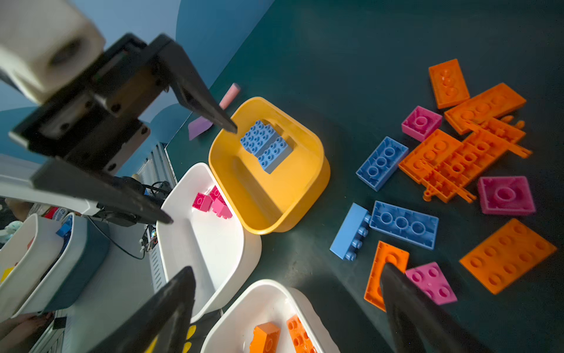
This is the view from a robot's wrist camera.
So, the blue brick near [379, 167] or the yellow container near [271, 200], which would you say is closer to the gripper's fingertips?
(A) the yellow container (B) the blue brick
B
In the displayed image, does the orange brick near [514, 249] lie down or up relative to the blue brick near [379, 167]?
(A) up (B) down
B
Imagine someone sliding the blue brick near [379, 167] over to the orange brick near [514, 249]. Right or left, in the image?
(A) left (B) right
B
